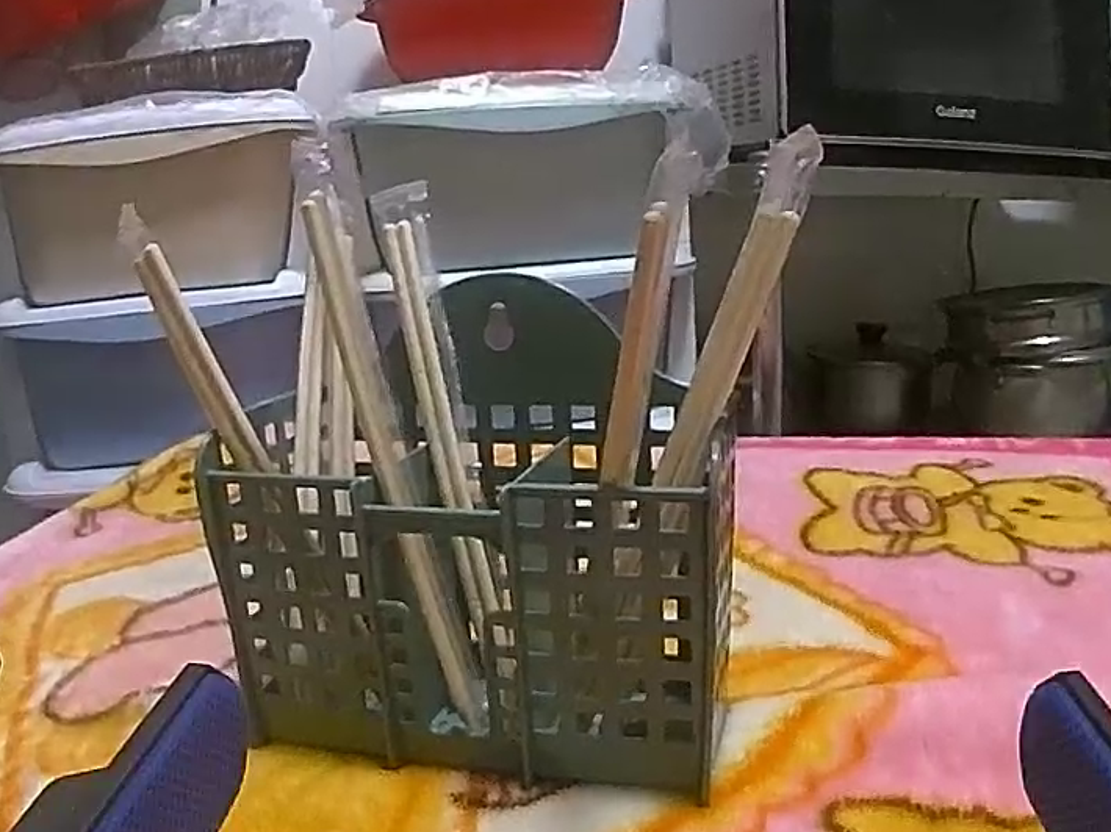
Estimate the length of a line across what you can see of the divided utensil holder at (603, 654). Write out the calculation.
Actual size ≈ 17.4 cm
Edge pixels: (439, 764), (497, 275)
Size in the image = √((497 − 439)² + (764 − 275)²) = 492 px
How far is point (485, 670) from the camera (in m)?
0.296
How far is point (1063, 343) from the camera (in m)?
1.060
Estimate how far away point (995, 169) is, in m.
0.962
